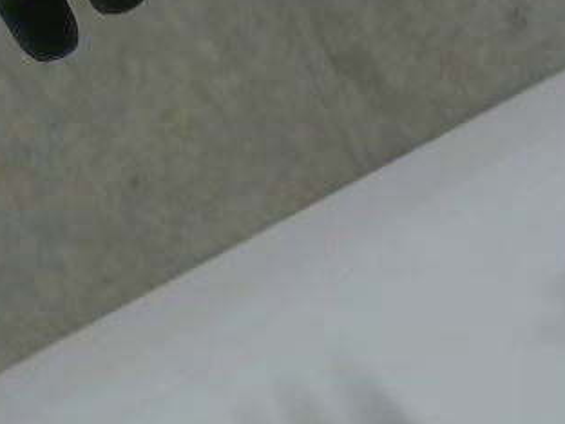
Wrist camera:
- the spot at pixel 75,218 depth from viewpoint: 67.0cm.
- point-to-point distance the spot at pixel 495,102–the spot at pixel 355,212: 21.1cm.
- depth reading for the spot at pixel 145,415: 49.5cm.
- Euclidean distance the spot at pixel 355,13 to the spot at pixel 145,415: 42.0cm.
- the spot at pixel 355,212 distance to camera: 64.9cm.
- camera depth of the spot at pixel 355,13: 68.9cm.
